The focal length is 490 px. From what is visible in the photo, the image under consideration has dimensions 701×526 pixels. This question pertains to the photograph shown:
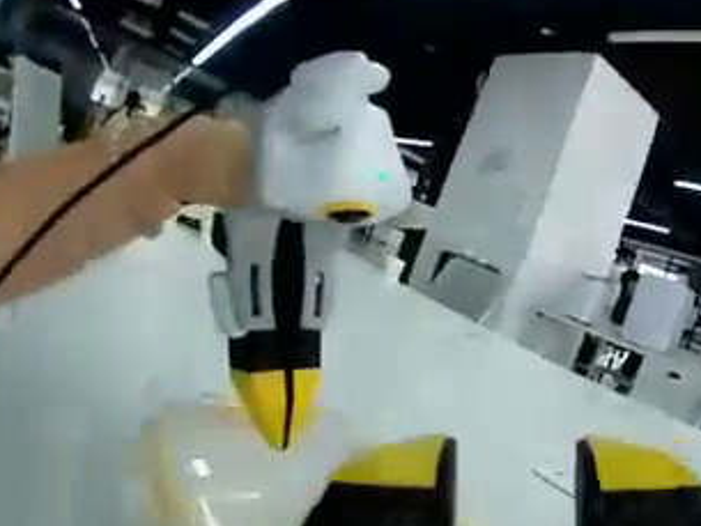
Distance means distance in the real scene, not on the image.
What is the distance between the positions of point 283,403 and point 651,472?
20.2 cm

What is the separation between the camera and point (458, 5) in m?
3.399

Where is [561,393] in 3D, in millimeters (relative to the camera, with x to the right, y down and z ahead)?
(409, 272, 882)

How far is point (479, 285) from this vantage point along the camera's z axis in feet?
6.368

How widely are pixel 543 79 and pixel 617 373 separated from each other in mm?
2759

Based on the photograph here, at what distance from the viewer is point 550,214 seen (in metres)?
3.018

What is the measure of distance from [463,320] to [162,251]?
0.904 m

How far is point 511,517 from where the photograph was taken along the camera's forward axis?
0.387m

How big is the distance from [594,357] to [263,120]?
14.192ft

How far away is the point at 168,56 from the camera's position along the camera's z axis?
5.744 metres

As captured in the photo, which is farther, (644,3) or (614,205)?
(614,205)

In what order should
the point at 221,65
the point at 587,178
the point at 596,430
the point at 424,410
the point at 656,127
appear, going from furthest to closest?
the point at 221,65 → the point at 656,127 → the point at 587,178 → the point at 596,430 → the point at 424,410

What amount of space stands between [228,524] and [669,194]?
5236mm

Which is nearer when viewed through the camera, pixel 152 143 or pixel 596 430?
pixel 152 143

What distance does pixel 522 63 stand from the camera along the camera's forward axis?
347.8 centimetres

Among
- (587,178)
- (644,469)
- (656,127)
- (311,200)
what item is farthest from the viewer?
(656,127)

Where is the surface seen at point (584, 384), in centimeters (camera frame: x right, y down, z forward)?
(53.4, 29.9, 101.9)

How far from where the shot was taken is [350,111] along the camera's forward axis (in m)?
0.208

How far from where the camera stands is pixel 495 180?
11.164 feet

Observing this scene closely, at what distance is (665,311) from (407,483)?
8.701 ft

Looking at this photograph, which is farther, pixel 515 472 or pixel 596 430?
pixel 596 430

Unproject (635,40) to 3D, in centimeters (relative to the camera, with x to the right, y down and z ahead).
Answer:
(184.4, -154.6, 261.2)

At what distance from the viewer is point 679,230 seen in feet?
14.505
